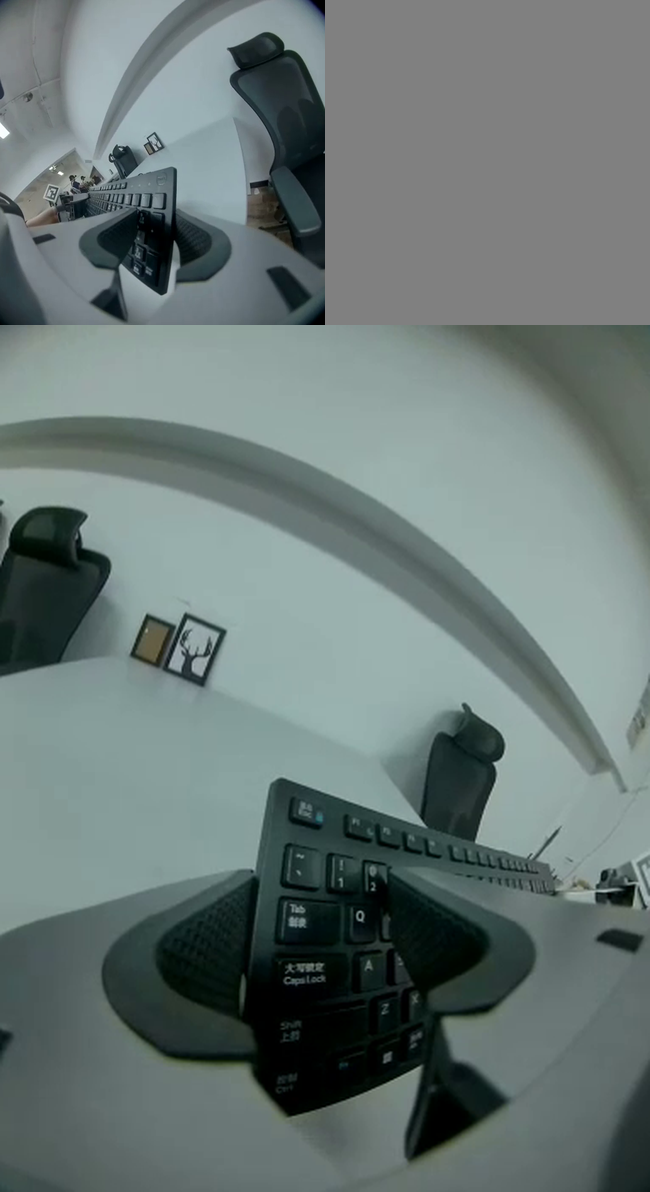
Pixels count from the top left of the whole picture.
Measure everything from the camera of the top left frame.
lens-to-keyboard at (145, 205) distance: 10.7 cm.
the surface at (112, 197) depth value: 15.0 cm.
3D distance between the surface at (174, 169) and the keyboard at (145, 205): 5.3 cm.
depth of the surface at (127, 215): 8.7 cm.
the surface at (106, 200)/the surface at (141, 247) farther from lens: The surface at (106, 200).
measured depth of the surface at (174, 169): 10.5 cm.
